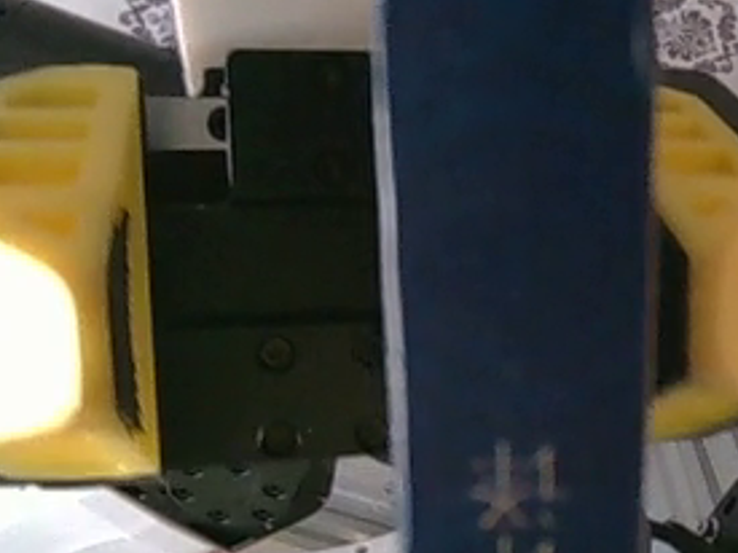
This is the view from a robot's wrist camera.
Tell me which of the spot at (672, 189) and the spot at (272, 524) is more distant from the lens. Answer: the spot at (272, 524)
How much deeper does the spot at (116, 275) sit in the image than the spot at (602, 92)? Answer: 7.1 cm
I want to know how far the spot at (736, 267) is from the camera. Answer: 11.2 cm
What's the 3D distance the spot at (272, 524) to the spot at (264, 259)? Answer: 15.6 cm
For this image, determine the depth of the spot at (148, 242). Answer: 17.6 cm
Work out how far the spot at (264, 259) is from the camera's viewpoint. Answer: 18.1 cm
